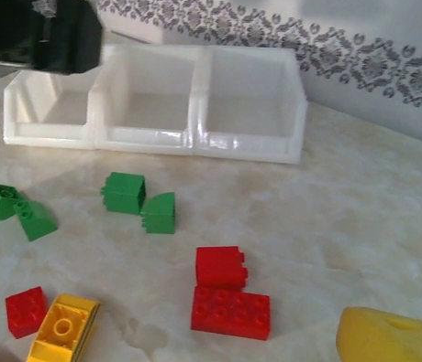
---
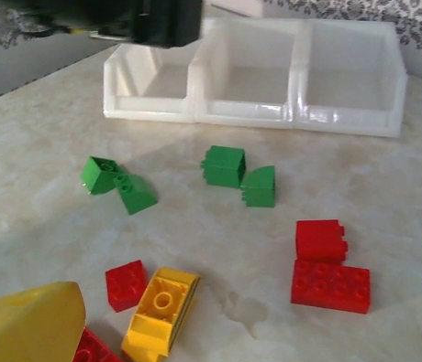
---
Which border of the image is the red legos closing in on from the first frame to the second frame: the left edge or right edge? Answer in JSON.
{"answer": "right edge"}
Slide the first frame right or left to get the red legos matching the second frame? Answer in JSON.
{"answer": "right"}
